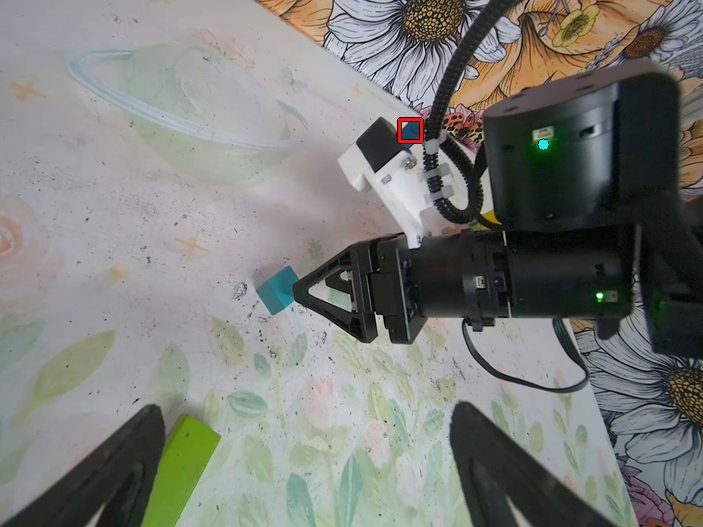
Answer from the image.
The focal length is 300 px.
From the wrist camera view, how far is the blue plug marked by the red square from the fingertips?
7.4 in
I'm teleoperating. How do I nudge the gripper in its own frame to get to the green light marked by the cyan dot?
right by 4.2 in, then up by 2.7 in, then forward by 3.1 in
